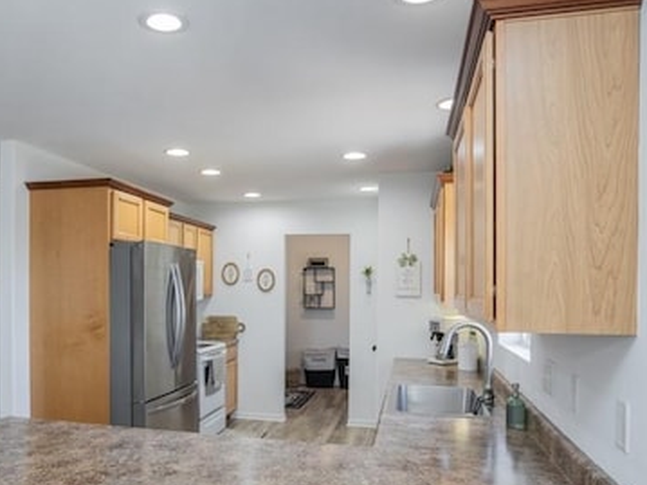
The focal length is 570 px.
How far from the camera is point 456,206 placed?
229 cm

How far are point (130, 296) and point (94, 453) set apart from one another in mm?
2127

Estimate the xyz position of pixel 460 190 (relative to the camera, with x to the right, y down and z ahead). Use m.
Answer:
(0.48, -0.18, 2.13)

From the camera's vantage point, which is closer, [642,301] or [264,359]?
[642,301]

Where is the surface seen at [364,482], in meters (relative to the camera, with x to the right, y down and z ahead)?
(0.11, 0.64, 1.49)

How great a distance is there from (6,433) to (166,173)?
3160 millimetres

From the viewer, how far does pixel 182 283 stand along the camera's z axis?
4319 mm

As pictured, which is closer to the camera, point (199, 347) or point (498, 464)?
point (498, 464)

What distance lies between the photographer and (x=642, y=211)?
4.21 ft

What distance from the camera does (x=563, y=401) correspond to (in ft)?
5.94

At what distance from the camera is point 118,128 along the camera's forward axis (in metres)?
3.43

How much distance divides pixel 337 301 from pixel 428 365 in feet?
14.4

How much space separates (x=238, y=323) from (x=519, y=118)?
521 centimetres

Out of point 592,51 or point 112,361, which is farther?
point 112,361

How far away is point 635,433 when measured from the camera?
1.25m

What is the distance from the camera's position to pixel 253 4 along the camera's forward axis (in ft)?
6.60

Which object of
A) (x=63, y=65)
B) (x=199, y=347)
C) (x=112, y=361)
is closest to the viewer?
(x=63, y=65)

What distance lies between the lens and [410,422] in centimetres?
231

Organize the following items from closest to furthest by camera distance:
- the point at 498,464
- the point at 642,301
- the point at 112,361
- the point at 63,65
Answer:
the point at 642,301
the point at 498,464
the point at 63,65
the point at 112,361

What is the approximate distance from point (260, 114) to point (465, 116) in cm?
159

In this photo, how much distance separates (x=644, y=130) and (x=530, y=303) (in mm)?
425

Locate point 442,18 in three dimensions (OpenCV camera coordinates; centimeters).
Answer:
(42, -80, 219)

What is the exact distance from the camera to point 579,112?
1342 mm
